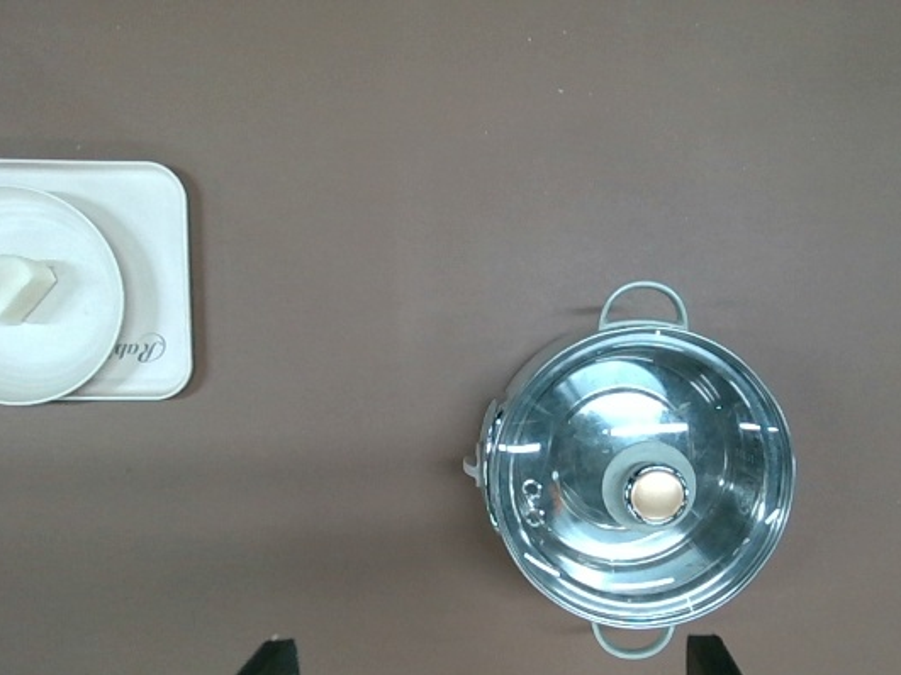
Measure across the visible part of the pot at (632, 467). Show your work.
True size ≈ 23.9 cm
Edge pixels: (528, 579), (745, 367)
Apparent size = √((745 - 528)² + (579 - 367)²) = 303 px
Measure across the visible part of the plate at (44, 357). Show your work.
True size ≈ 18.6 cm
Edge pixels: (56, 197), (56, 397)
Apparent size = 397 - 197 = 200 px
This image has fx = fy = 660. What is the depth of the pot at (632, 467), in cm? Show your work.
Depth = focal length × true size / apparent size = 660 × 23.9 / 303 = 52.1 cm
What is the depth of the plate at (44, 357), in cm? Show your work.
Depth = focal length × true size / apparent size = 660 × 18.6 / 200 = 61.4 cm
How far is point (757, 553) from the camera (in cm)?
53.7
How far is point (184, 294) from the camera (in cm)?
61.6
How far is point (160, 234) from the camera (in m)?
0.61
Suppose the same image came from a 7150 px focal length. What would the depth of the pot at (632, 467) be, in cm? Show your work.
Depth = focal length × true size / apparent size = 7150 × 23.9 / 303 = 564.0 cm
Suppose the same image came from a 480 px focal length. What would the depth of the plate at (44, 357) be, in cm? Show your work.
Depth = focal length × true size / apparent size = 480 × 18.6 / 200 = 44.6 cm
